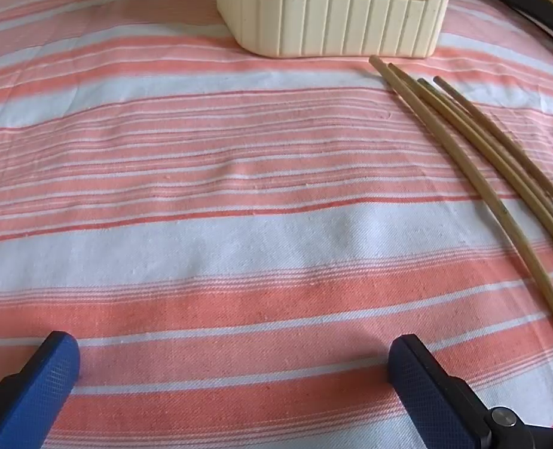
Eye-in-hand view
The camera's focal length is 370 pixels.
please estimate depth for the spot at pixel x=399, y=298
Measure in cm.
~12.5 centimetres

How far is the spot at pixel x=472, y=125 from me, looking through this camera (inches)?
~7.6 inches

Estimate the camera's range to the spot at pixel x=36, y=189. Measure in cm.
~13.9 centimetres

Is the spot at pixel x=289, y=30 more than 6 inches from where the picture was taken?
yes

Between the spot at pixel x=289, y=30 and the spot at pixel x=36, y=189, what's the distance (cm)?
~17.1 centimetres

